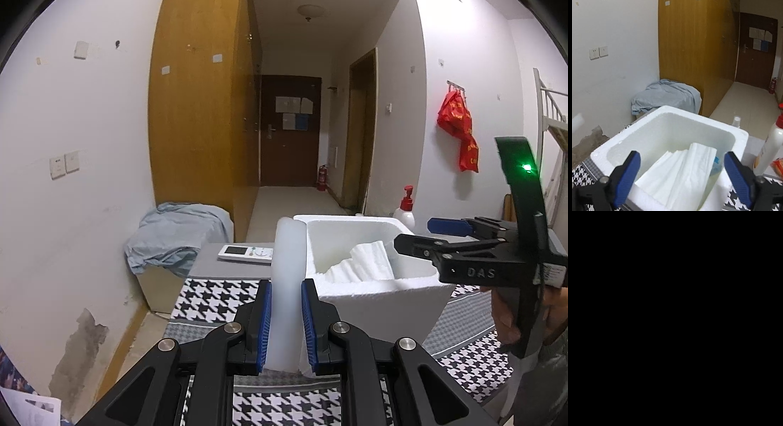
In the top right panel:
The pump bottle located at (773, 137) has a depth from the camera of 22 centimeters.
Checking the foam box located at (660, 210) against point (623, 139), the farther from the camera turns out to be point (623, 139).
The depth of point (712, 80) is 161 centimeters.
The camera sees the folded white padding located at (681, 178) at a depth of 18 centimeters.
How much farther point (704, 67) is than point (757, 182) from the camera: 123 centimeters.
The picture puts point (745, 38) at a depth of 288 centimeters.
